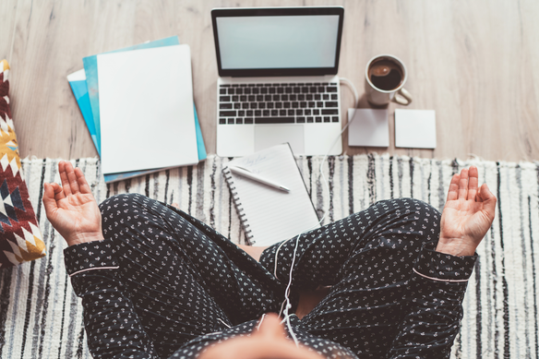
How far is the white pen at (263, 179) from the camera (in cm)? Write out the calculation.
Edges: (228, 166), (289, 189)
Real size across the view: about 17.2 cm
Size in the image = sqrt((289 - 228)^2 + (189 - 166)^2) = 65 px
Focal length: about 390 px
Depth = focal length * real size / size in the image = 390 * 17.2 / 65 = 103.2 cm
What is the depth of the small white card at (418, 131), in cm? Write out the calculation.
Edges: (395, 128), (436, 128)
Real size across the view: about 11.3 cm
Size in the image = 436 - 395 = 41 px
Depth = focal length * real size / size in the image = 390 * 11.3 / 41 = 107.5 cm
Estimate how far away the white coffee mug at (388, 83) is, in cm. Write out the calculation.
Edges: (383, 54), (383, 106)
Real size across the view: about 12.8 cm
Size in the image = 106 - 54 = 52 px
Depth = focal length * real size / size in the image = 390 * 12.8 / 52 = 96.0 cm
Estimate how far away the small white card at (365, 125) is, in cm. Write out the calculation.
Edges: (348, 128), (388, 128)
Real size across the view: about 10.9 cm
Size in the image = 388 - 348 = 40 px
Depth = focal length * real size / size in the image = 390 * 10.9 / 40 = 106.3 cm
